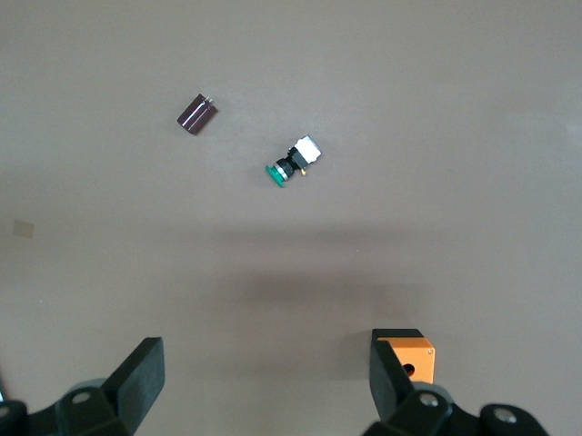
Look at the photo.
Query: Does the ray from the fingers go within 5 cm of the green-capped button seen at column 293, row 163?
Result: no
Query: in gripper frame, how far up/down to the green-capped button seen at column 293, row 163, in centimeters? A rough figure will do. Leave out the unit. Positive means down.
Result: -10
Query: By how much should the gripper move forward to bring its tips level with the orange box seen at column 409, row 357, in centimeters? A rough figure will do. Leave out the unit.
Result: 32
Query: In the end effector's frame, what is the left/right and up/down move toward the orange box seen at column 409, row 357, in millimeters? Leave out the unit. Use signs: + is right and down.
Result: [+182, +179]
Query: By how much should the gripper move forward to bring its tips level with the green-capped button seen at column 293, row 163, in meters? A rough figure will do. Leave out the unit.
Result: 0.35
